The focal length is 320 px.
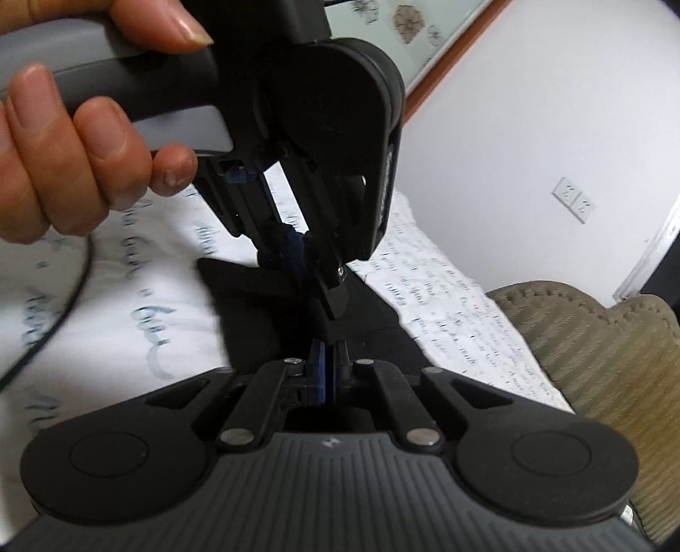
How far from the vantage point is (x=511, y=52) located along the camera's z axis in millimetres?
963

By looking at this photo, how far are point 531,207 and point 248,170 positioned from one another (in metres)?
1.163

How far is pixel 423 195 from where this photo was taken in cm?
121.1

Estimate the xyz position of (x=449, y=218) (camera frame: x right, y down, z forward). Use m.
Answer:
(0.445, -0.221, 1.155)

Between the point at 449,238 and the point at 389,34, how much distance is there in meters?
0.813

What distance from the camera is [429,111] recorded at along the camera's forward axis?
1178mm

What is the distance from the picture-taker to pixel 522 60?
943 mm

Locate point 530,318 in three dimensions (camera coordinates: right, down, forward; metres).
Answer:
(0.684, 0.149, 0.949)

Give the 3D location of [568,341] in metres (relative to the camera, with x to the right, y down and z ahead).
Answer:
(0.816, 0.228, 0.867)

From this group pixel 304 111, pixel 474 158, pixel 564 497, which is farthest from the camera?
pixel 474 158

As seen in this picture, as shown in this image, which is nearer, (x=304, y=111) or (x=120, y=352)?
(x=304, y=111)

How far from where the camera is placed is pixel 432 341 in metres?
0.379

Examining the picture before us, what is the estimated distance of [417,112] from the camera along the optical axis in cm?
120.5

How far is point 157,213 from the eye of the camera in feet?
0.715

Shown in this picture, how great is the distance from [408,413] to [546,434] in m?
0.033

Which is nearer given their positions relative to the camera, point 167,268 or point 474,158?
point 167,268

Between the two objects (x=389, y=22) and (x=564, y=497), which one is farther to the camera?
(x=389, y=22)

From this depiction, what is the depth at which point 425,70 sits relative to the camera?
113.1 centimetres

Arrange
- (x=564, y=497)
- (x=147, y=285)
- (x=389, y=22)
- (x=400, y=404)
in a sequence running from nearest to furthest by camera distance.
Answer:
(x=564, y=497) < (x=400, y=404) < (x=147, y=285) < (x=389, y=22)

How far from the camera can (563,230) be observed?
36.24 inches

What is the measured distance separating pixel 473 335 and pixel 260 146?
1.598 ft

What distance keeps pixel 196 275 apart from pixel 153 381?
3.48 inches

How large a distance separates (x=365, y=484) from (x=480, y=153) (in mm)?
1284
